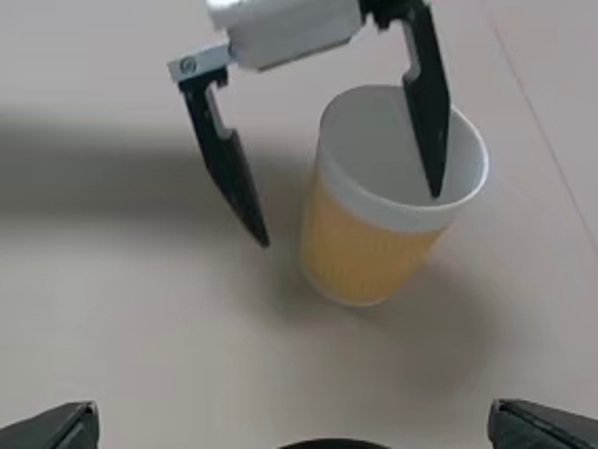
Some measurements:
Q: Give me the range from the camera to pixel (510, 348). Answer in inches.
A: Approx. 15.8 in.
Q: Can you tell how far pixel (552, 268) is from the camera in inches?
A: Approx. 17.3 in.
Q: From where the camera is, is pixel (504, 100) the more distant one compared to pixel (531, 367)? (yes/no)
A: Yes.
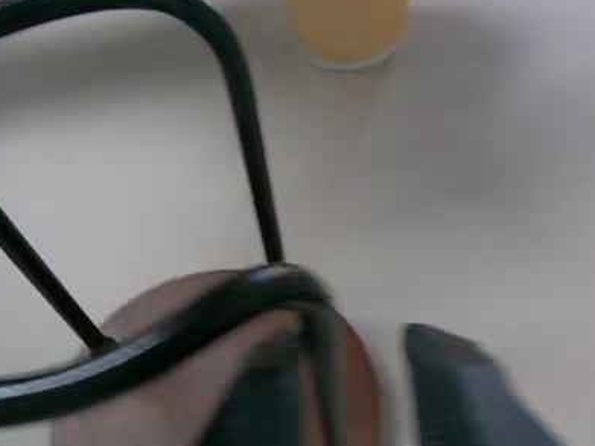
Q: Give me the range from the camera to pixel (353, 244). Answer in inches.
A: Approx. 9.0 in.
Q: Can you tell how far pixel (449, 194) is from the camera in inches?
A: Approx. 9.5 in.
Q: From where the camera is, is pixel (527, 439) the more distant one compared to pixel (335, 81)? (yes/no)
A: No.
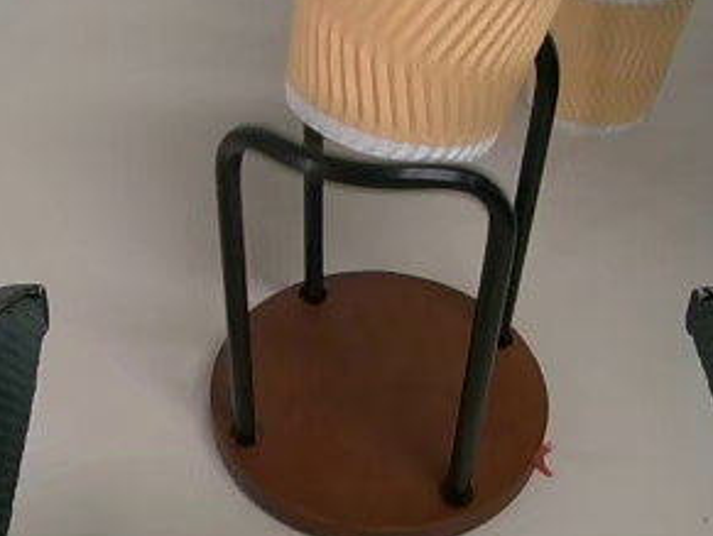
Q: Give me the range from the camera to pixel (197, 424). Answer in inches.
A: Approx. 11.8 in.
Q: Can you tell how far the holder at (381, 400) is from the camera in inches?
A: Approx. 11.8 in.
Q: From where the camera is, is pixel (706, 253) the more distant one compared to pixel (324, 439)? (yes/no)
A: Yes.
